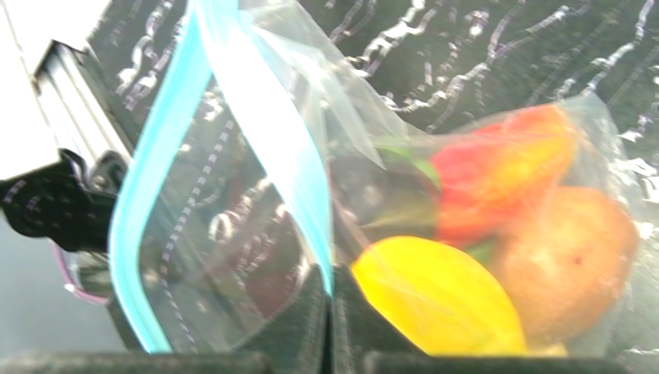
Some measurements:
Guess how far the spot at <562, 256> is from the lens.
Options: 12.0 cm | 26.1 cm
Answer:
26.1 cm
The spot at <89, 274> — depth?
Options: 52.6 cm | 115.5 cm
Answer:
52.6 cm
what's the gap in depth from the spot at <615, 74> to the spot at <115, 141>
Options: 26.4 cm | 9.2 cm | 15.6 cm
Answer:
26.4 cm
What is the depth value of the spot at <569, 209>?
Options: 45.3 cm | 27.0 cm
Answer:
27.0 cm
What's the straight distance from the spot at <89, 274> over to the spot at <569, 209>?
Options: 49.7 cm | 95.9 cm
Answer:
49.7 cm
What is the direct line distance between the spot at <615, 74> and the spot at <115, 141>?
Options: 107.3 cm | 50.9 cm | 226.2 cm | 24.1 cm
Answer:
50.9 cm
